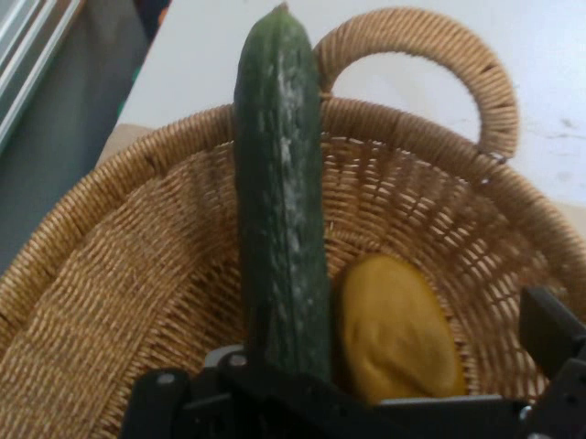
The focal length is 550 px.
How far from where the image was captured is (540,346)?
0.513 ft

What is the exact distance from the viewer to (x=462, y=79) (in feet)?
0.799

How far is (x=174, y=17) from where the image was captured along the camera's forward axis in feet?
1.323

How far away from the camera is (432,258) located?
1.003ft

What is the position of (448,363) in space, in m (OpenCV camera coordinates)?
(0.067, 0.064, 0.244)

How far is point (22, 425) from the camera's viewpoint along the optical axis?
0.836ft

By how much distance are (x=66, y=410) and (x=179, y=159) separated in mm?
134

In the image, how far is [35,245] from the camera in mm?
248

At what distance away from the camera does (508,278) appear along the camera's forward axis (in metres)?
0.279

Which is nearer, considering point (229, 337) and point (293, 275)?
point (293, 275)

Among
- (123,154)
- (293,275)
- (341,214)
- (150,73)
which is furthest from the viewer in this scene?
(150,73)

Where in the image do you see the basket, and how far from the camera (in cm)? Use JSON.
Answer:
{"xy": [120, 303], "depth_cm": 29.3}

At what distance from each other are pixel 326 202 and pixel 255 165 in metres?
0.087

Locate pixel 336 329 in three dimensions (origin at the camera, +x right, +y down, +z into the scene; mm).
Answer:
(20, 52, 258)

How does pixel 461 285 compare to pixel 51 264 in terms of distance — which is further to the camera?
pixel 461 285

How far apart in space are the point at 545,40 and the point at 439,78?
0.081 metres

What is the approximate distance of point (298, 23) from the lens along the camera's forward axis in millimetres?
259

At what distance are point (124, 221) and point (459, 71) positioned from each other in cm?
17.6

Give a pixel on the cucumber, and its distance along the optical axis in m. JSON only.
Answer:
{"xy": [282, 210], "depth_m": 0.231}
